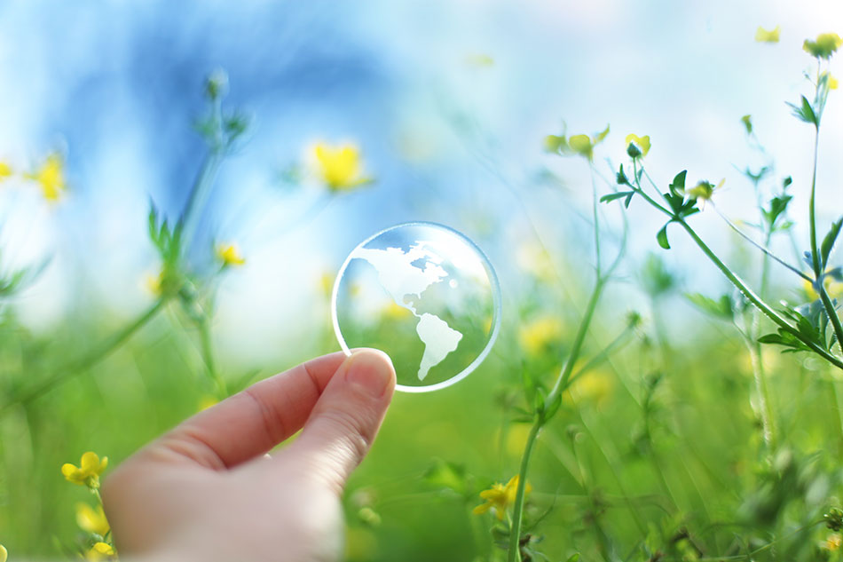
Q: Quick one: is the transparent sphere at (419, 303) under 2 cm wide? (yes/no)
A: no
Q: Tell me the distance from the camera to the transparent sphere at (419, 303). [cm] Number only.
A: 27.6
